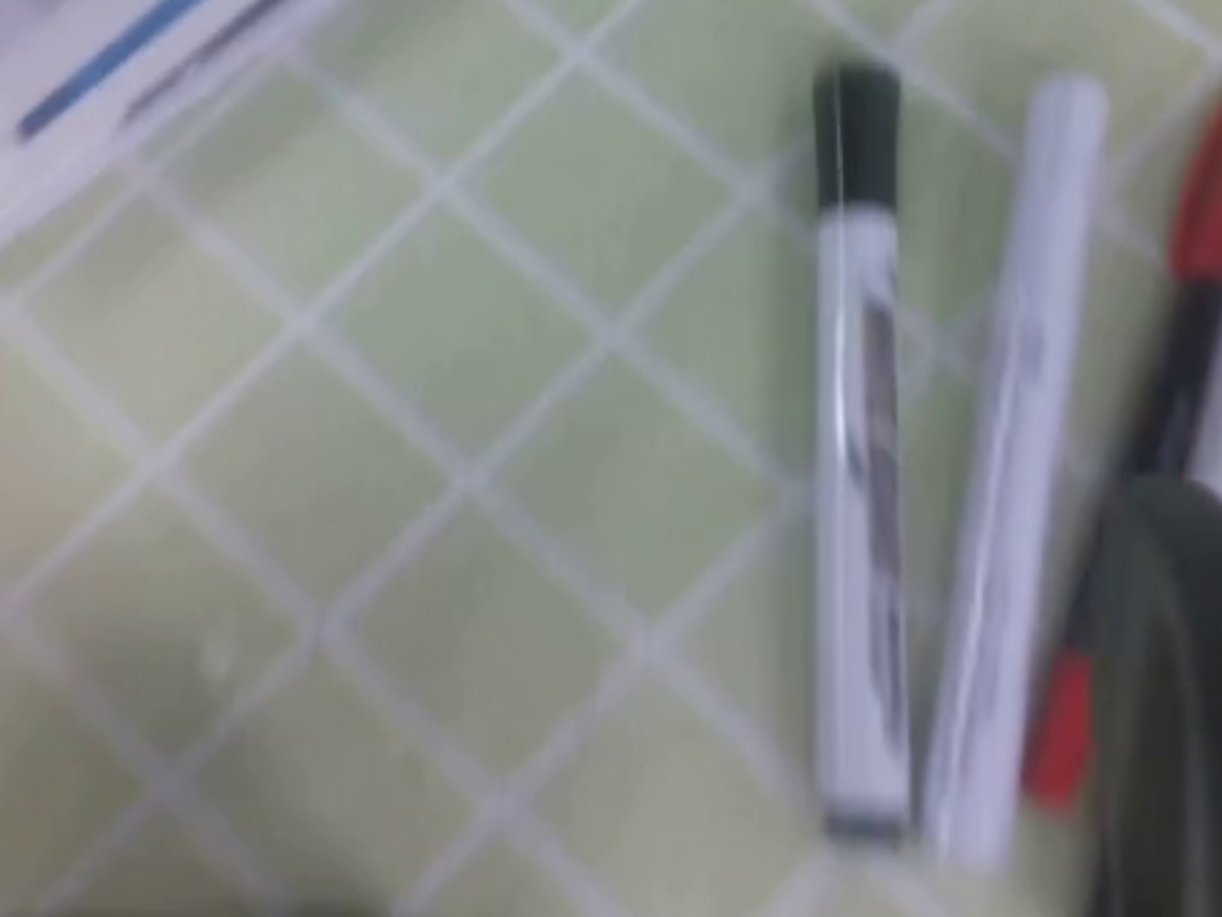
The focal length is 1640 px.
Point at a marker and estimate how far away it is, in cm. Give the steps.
Position in the image: (860, 590)
Edges: (860, 64), (863, 836)
Span in the image = sqrt((863 - 860)**2 + (836 - 64)**2) = 772 px
Actual span ~ 14.0 cm
Distance from the camera = focal length * actual span / span in the image = 1640 * 14.0 / 772 = 29.7 cm
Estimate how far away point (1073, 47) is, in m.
0.320
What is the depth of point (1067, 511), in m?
0.293
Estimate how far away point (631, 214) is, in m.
0.323
